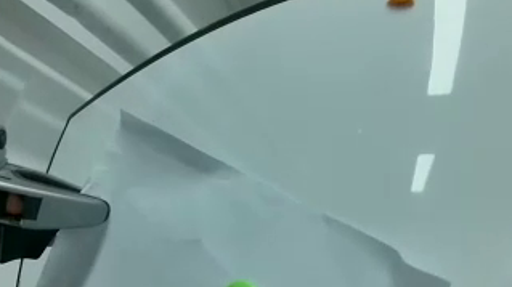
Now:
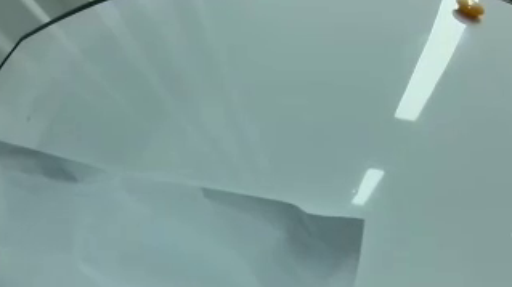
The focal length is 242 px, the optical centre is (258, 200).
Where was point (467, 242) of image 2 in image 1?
[390, 212]
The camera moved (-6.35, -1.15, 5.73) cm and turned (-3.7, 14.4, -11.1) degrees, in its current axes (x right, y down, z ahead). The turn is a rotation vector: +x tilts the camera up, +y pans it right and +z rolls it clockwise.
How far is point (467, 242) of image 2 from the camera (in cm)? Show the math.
In image 1: (390, 212)
Lens distortion: too large to triangulate
Depth by eye ≈ 10.0 cm
